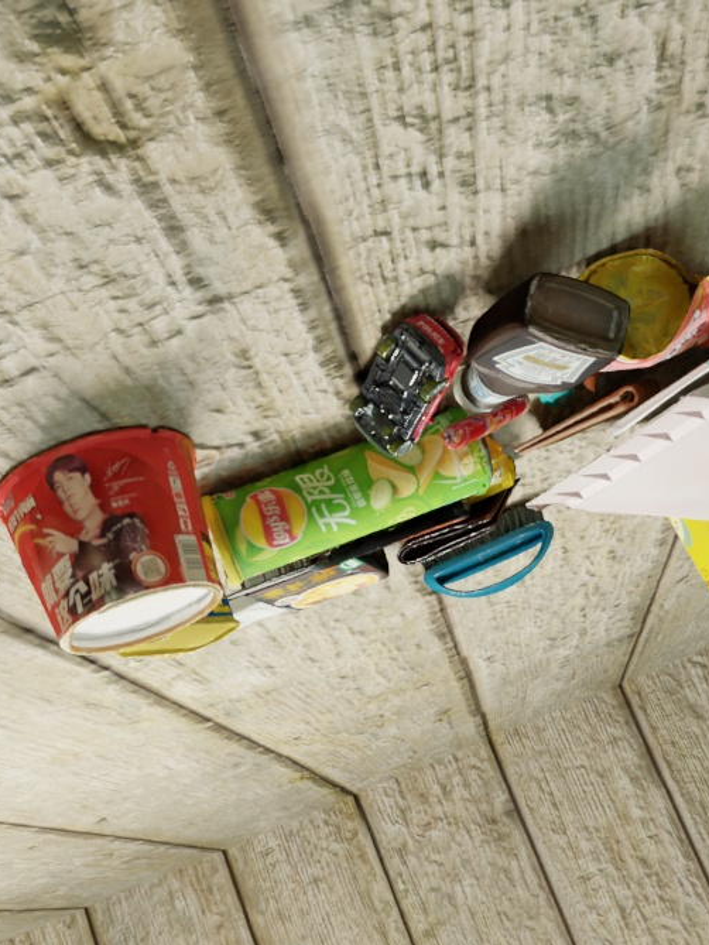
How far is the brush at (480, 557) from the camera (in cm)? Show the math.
Opposite edges: (437, 593), (550, 521)
True size across the view ~ 13.6 cm
Size in pixels = sqrt((550 - 437)**2 + (593 - 521)**2) = 134 px
Focal length ~ 1300 px
Depth = focal length * true size / size in pixels = 1300 * 13.6 / 134 = 131.9 cm
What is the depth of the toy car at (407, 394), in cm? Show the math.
Opposite edges: (443, 319), (377, 449)
True size across the view ~ 9.8 cm
Size in pixels = sqrt((443 - 377)**2 + (449 - 319)**2) = 146 px
Depth = focal length * true size / size in pixels = 1300 * 9.8 / 146 = 87.3 cm
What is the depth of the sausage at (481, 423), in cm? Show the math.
Opposite edges: (443, 442), (530, 399)
True size across the view ~ 7.3 cm
Size in pixels = sqrt((530 - 443)**2 + (442 - 399)**2) = 97 px
Depth = focal length * true size / size in pixels = 1300 * 7.3 / 97 = 97.8 cm
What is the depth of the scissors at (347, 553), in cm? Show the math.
Opposite edges: (230, 596), (467, 509)
True size across the view ~ 20.4 cm
Size in pixels = sqrt((467 - 230)**2 + (596 - 509)**2) = 252 px
Depth = focal length * true size / size in pixels = 1300 * 20.4 / 252 = 105.2 cm
